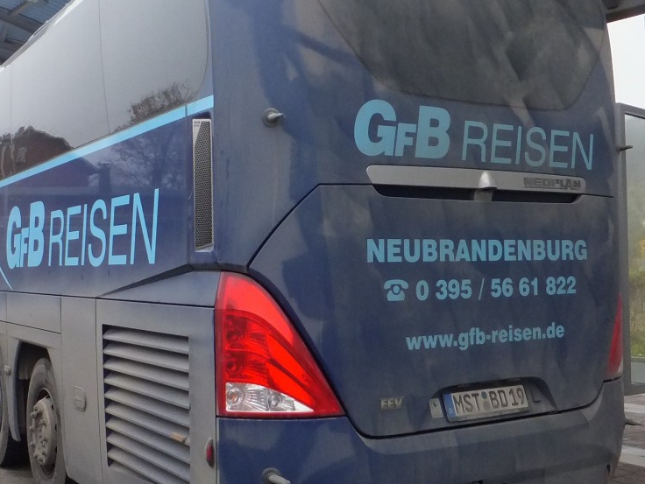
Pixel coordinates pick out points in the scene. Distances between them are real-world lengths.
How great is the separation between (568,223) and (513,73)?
80 cm

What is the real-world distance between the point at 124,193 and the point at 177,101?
2.39ft

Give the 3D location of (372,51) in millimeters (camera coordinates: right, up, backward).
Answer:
(214, 826, -3735)

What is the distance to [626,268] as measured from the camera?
698 cm

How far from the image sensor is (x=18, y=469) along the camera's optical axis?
23.6 ft

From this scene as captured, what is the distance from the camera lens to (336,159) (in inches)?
142

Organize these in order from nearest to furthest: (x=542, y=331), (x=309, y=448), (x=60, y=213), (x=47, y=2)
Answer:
(x=309, y=448) < (x=542, y=331) < (x=60, y=213) < (x=47, y=2)

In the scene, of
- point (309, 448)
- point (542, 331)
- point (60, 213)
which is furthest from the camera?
point (60, 213)

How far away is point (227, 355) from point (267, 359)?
0.54ft

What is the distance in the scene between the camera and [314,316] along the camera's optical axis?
3575 millimetres

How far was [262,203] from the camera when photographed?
3.53 metres

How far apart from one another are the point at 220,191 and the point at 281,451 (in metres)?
1.07

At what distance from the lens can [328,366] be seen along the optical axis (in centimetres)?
359

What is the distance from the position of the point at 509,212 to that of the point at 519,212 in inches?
2.7

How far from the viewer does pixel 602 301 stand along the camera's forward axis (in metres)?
4.51

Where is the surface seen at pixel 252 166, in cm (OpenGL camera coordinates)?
(-29, 31, -355)

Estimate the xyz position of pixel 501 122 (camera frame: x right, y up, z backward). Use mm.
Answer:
(845, 564, -4117)

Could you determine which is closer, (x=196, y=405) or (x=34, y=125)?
(x=196, y=405)

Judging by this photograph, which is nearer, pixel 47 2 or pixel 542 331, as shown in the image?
pixel 542 331

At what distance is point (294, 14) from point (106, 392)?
7.21ft

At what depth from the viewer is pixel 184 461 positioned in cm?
378

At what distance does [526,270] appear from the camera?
13.7 ft

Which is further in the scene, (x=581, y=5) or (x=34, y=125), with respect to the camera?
(x=34, y=125)
